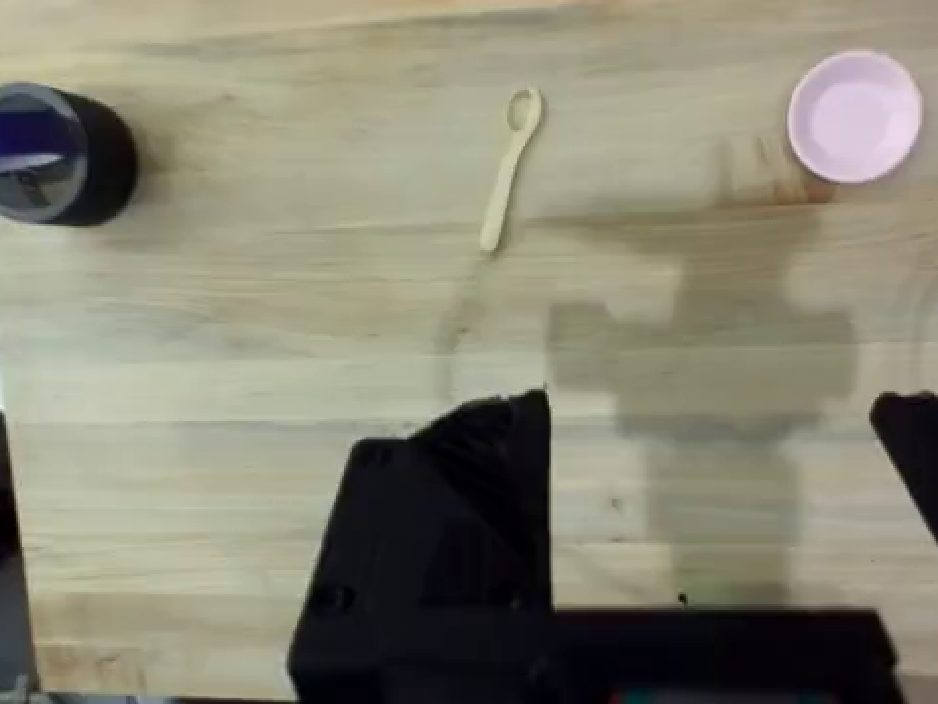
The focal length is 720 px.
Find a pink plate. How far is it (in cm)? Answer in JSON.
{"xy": [856, 107], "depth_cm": 44.6}
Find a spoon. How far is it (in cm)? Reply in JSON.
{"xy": [524, 126], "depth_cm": 47.8}
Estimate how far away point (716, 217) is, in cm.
46.9
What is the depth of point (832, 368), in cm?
47.1
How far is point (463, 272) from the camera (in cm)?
49.5
